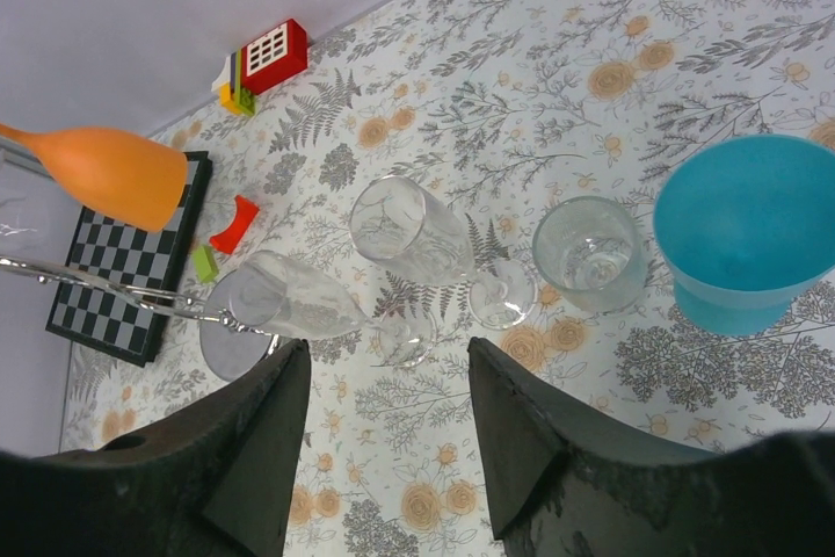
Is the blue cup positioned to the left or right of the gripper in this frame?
right

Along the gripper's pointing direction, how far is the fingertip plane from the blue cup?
about 10.9 cm

